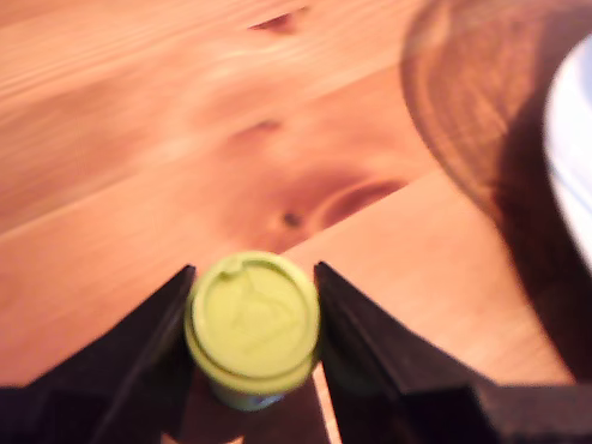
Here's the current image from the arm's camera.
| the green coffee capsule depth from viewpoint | 10.8 cm |
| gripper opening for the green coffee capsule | 2.9 cm |
